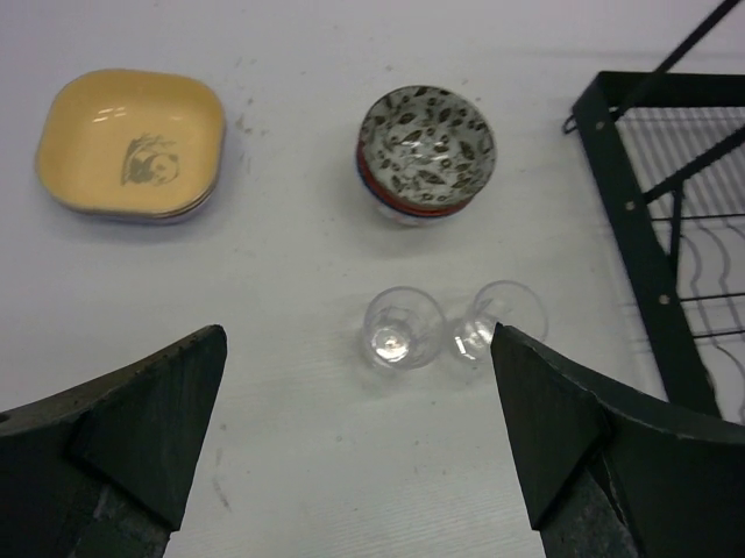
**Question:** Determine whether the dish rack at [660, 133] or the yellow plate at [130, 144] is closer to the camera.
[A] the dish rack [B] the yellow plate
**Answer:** B

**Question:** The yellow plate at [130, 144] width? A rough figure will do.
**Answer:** 6 inches

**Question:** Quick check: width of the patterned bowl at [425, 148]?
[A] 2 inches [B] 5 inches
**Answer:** B

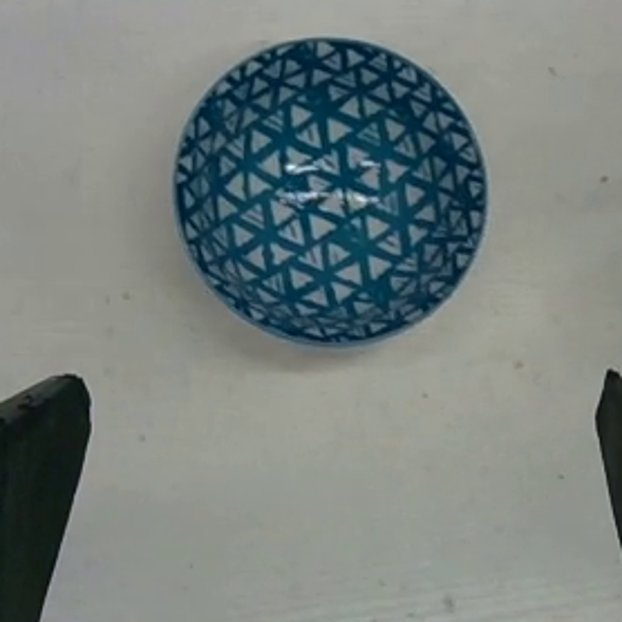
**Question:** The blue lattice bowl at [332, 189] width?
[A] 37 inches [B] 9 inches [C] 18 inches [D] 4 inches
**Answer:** D

